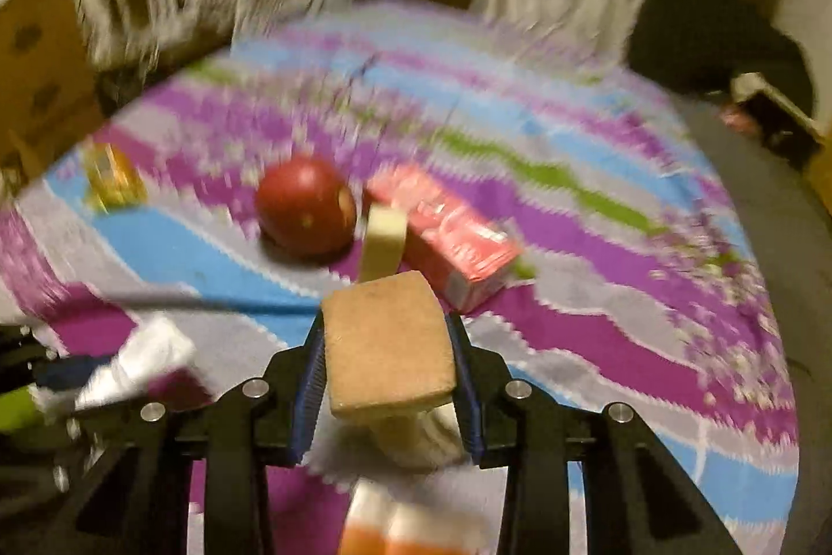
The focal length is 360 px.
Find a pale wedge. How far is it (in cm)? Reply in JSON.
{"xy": [383, 242], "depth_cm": 22.2}
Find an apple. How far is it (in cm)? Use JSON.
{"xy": [306, 205], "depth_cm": 24.0}
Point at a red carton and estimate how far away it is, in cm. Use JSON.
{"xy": [446, 237], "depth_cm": 24.2}
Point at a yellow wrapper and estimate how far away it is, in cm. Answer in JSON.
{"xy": [110, 176], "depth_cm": 26.2}
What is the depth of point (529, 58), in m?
0.664
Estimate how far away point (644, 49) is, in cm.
101.8
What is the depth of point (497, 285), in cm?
24.3
